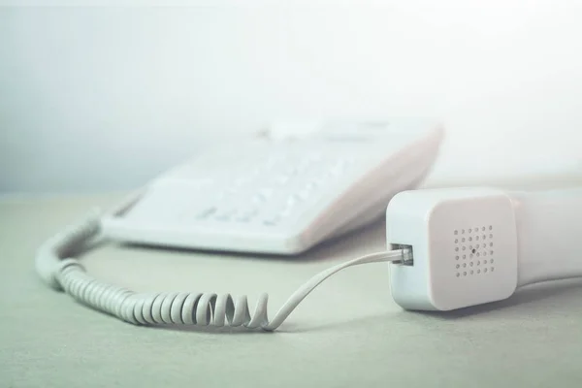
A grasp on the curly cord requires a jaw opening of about 1.4 cm.
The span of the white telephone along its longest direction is 21.3 cm.
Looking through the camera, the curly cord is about 53.2 cm away.
